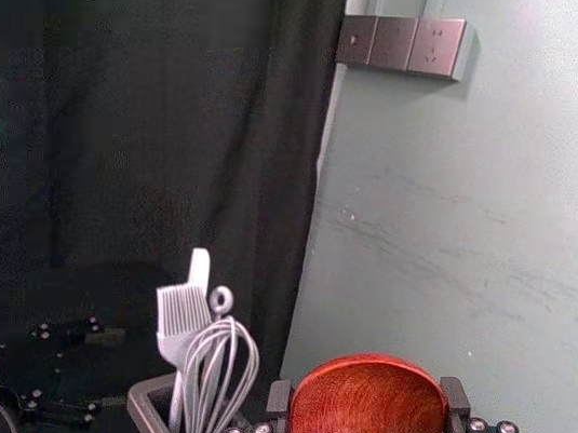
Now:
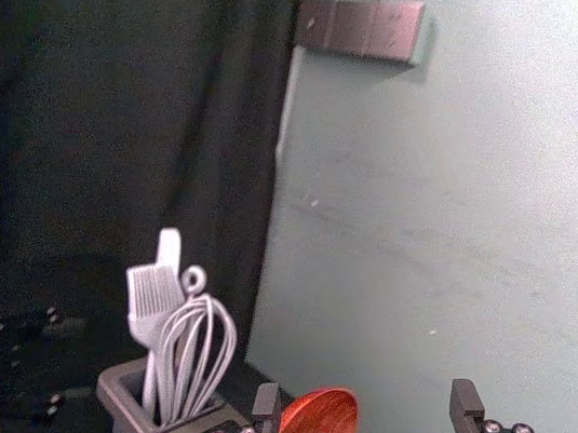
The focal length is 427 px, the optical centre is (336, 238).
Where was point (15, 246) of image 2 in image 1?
[69, 253]
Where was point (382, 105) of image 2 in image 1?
[423, 120]
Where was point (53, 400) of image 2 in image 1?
[90, 408]
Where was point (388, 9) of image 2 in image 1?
[430, 25]
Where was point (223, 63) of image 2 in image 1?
[266, 79]
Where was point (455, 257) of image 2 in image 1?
[494, 278]
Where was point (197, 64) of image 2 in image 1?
[241, 81]
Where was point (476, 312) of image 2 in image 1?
[516, 336]
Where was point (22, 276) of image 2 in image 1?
[74, 282]
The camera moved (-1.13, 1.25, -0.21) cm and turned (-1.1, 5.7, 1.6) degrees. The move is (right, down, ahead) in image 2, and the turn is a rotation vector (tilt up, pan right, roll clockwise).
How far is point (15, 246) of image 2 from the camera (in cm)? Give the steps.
Match in image 1: (69, 253)
Lens distortion: small
With the camera's turn undone = (69, 253) rotated by (1.1, -5.7, -1.6) degrees = (6, 254)
Parallax in x = 6 - 15 = -9 px, too small to triangulate
Depth by eye ≈ 72.2 cm
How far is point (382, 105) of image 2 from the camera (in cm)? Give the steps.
Match in image 1: (423, 120)
Lens distortion: small
With the camera's turn undone = (423, 120) rotated by (1.1, -5.7, -1.6) degrees = (376, 111)
Parallax in x = 376 - 382 = -6 px, too small to triangulate
Depth by eye ≈ 77.4 cm
